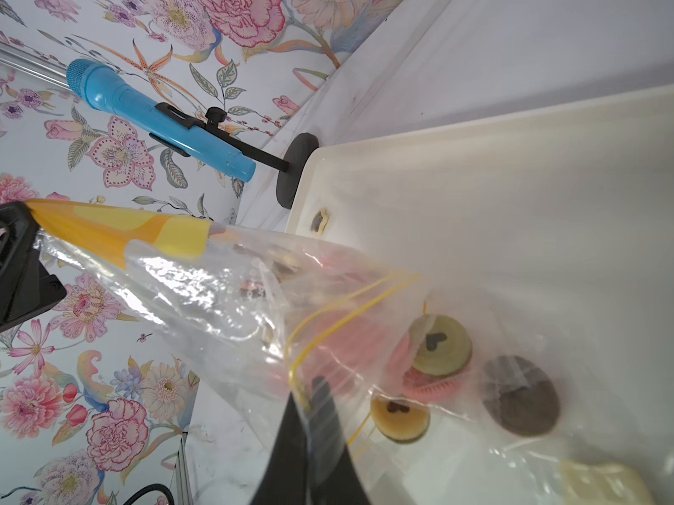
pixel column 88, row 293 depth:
604 millimeters.
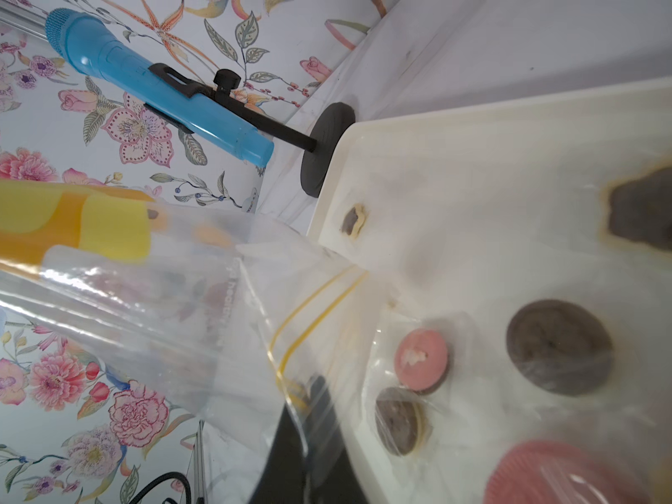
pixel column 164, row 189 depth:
631 millimeters.
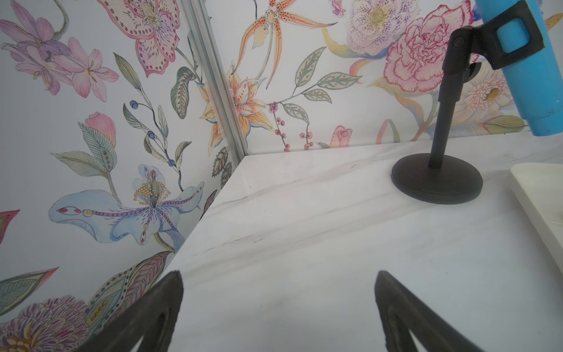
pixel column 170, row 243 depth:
364 millimeters.
